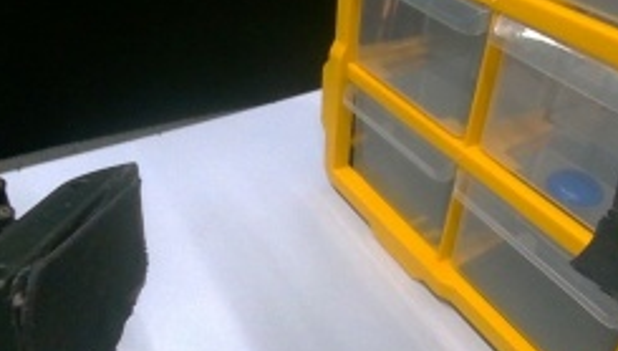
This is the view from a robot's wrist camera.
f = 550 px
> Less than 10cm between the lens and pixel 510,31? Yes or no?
No.
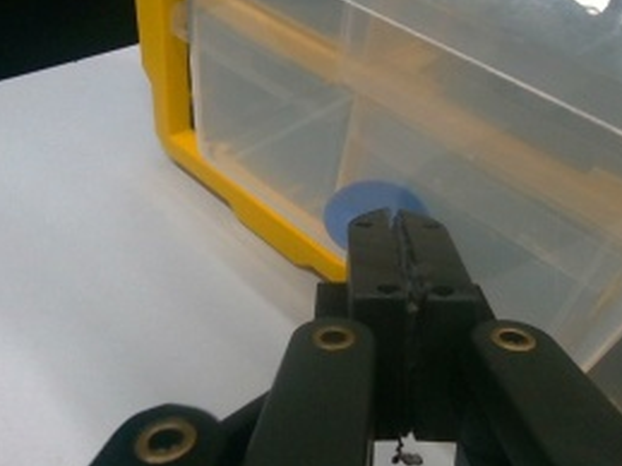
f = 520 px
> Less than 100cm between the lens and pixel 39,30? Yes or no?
Yes.
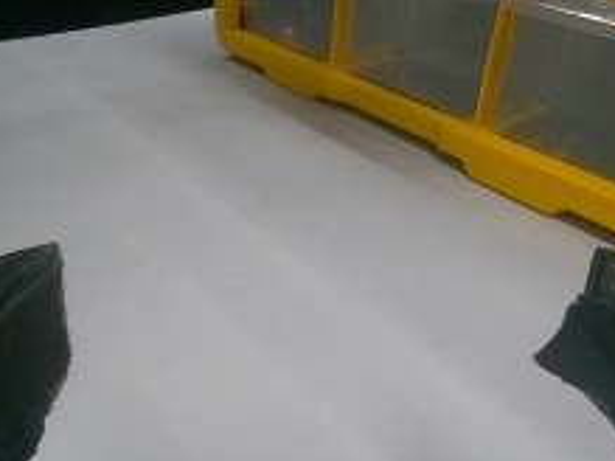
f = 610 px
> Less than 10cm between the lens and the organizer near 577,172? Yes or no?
No.
